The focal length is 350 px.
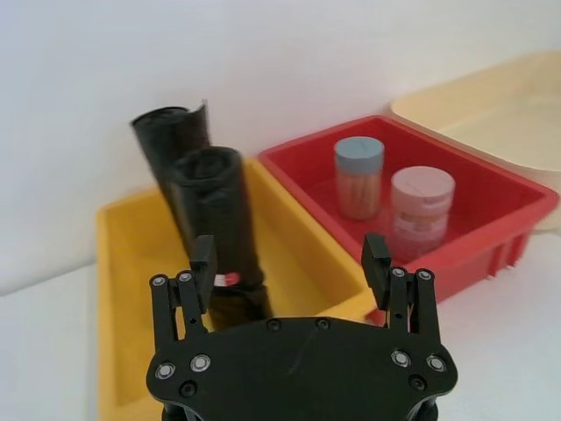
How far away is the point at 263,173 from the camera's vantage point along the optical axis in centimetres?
37.2

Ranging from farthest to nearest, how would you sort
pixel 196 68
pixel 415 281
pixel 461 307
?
1. pixel 196 68
2. pixel 461 307
3. pixel 415 281

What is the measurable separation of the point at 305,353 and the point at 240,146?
0.341 meters

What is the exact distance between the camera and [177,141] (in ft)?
0.878

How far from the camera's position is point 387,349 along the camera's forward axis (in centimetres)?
10.2

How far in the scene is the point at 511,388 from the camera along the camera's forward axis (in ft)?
0.767

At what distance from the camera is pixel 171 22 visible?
1.062 ft

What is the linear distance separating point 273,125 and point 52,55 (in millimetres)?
227

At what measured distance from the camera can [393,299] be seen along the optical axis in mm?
137

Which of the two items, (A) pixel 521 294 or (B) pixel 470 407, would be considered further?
(A) pixel 521 294

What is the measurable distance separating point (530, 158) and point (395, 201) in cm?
27.7

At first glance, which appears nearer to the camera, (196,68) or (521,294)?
(521,294)

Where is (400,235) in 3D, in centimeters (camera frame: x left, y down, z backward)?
(-10.9, 1.9, -31.5)

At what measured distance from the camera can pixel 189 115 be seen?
0.270 metres

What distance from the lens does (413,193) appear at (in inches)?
11.17

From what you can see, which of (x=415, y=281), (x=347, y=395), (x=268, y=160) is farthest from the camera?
(x=268, y=160)

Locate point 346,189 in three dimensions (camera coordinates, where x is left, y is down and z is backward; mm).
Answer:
(-70, -26, -372)

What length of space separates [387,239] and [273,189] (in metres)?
0.131

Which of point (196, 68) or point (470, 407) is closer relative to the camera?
point (470, 407)

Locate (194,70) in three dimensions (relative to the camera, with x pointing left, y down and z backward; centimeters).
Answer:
(8.9, -14.7, -35.3)

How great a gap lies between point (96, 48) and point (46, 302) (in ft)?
0.862

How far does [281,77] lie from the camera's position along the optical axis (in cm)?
39.4

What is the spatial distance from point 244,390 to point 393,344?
4.6 cm
